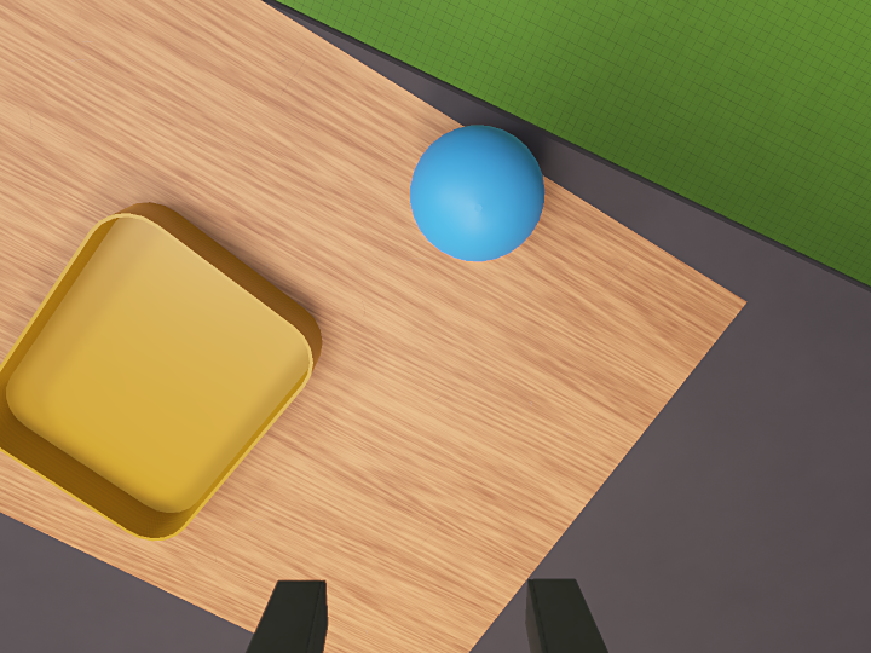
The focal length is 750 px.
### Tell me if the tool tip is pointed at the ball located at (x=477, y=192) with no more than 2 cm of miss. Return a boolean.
false

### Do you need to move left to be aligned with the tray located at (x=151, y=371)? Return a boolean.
true

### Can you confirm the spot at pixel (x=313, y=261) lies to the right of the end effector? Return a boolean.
false

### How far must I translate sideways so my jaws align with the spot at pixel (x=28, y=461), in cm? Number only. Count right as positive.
-25.5

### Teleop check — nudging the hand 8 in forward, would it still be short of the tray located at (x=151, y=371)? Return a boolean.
true

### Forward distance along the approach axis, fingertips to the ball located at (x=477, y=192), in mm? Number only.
262

